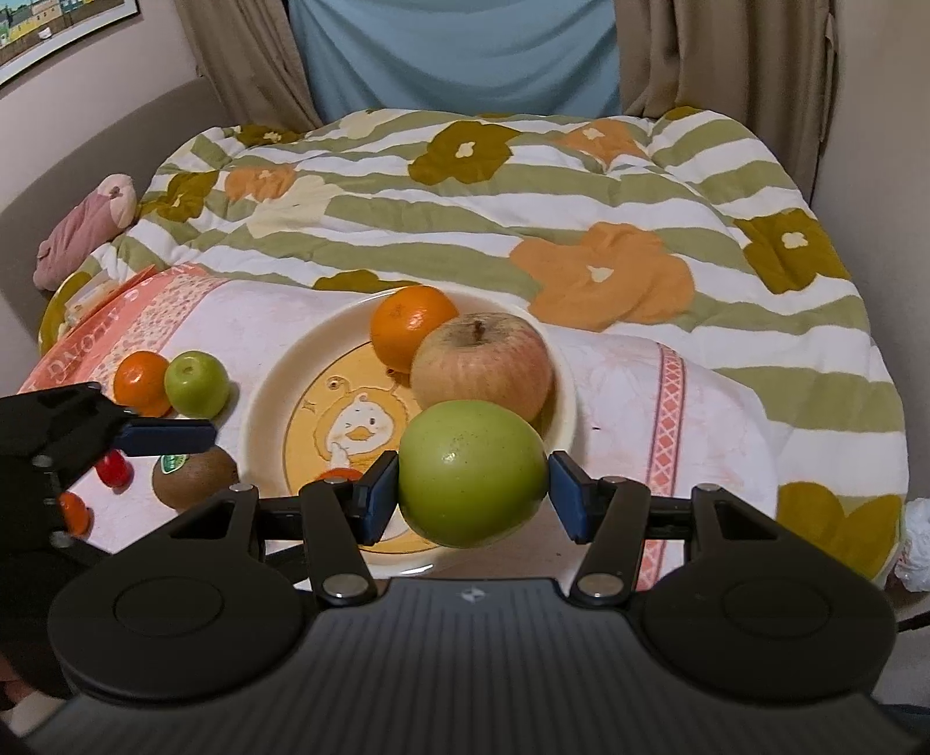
A straight line from the cream plate at pixel 327,378 to the large green apple at pixel 472,465 would be 8.1 inches long.
The picture puts the cream plate at a depth of 11.6 inches.
For the pale red-yellow apple at pixel 492,358 versus the large green apple at pixel 472,465, the deeper object is the pale red-yellow apple.
In the comparison between the mandarin at pixel 411,313 and the flowered striped quilt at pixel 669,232, the closer to the camera is the mandarin.
The physical width of the large green apple at pixel 472,465 comes out to 1.7 inches.
